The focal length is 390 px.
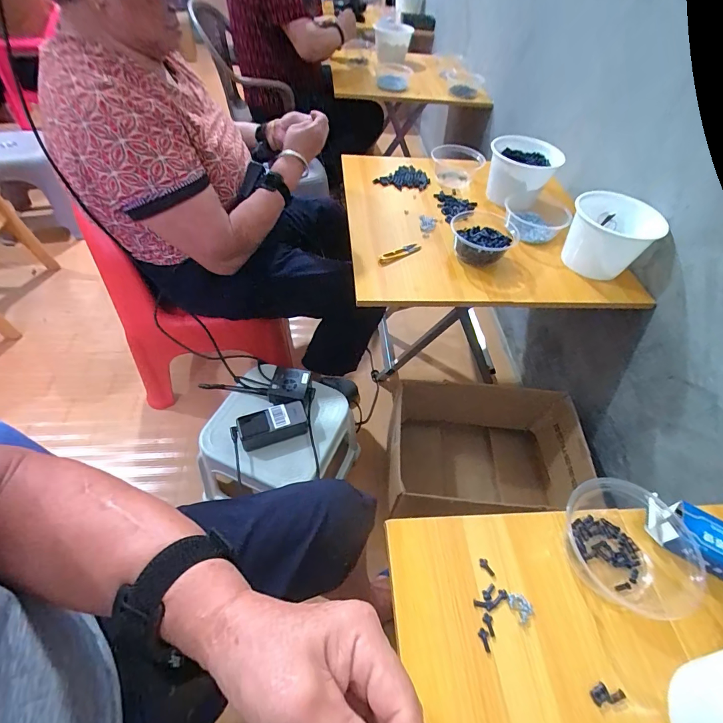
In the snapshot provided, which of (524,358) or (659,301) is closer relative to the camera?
(659,301)

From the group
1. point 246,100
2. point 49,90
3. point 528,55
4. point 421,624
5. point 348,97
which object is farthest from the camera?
point 246,100

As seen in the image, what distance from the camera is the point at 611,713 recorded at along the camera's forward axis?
1.181ft

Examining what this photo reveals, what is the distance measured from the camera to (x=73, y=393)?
3.843 ft

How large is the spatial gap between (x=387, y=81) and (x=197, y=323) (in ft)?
3.800

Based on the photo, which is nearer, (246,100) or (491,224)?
(491,224)

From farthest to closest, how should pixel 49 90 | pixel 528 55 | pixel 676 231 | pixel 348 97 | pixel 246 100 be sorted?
pixel 246 100 → pixel 348 97 → pixel 528 55 → pixel 676 231 → pixel 49 90

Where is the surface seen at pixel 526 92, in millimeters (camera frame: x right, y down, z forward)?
(514, -837, 1199)

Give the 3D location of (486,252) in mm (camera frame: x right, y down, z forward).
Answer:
(250, -217, 770)

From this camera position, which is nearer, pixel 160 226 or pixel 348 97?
pixel 160 226

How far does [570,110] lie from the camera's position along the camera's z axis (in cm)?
102.4

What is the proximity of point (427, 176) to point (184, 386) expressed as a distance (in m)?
0.945

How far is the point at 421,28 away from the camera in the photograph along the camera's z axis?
187.3cm

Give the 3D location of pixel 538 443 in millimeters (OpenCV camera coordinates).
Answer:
(462, 215, 1008)

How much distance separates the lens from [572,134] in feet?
3.332

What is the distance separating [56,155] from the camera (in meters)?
0.671

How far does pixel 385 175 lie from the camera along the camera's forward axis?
1.028 meters

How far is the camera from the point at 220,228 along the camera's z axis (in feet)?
2.336

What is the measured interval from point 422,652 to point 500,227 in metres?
0.757

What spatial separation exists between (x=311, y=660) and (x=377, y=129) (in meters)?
1.983

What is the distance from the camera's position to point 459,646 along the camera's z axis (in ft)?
1.273

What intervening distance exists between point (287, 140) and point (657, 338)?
32.88 inches

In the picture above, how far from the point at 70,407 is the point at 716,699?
1427mm
